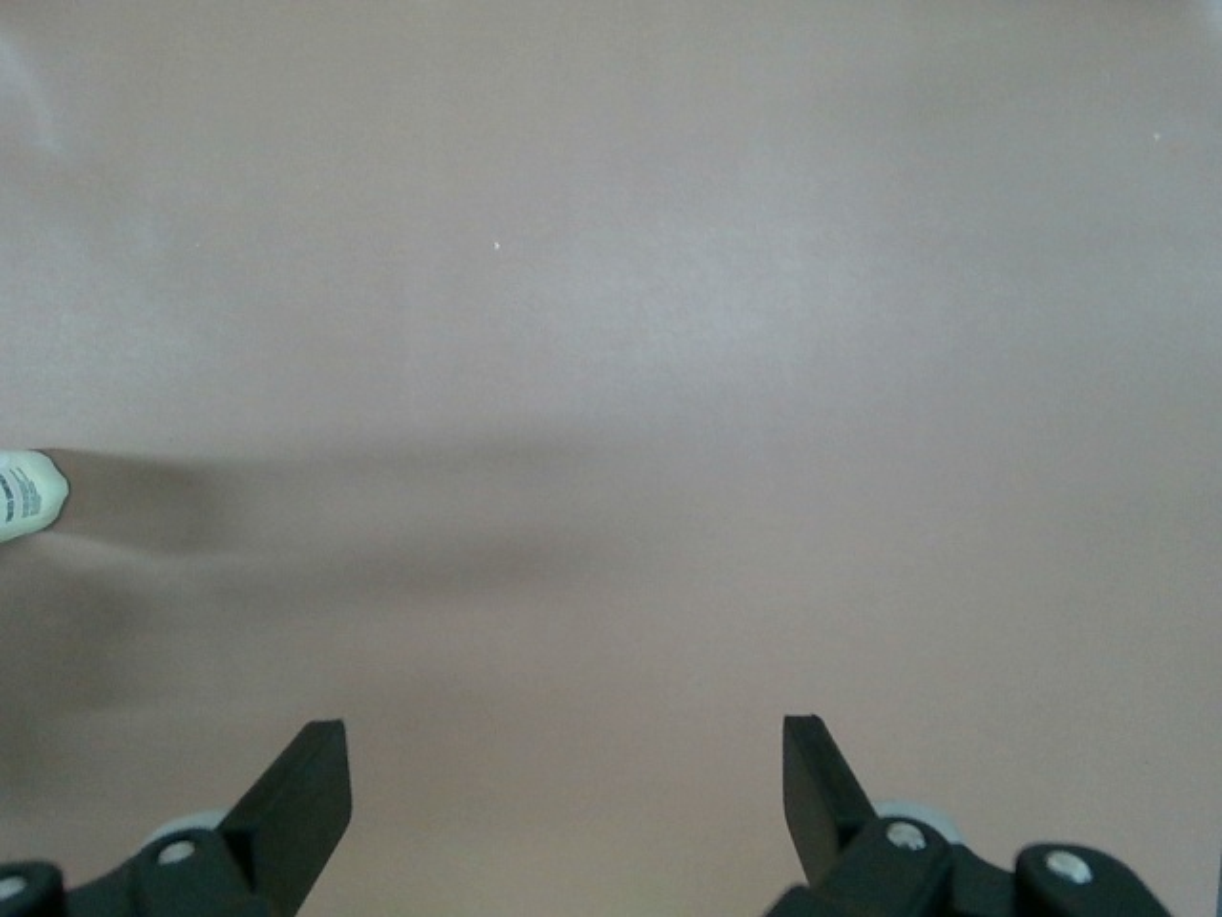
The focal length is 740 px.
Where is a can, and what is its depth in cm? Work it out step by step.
Location: (29, 493)
Endpoints: (35, 451), (35, 532)
Apparent size = 532 - 451 = 81 px
True size ~ 6.6 cm
Depth = focal length * true size / apparent size = 740 * 6.6 / 81 = 60.3 cm
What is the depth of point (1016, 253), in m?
0.65
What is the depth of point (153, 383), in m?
0.62
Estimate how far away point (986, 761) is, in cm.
70.4
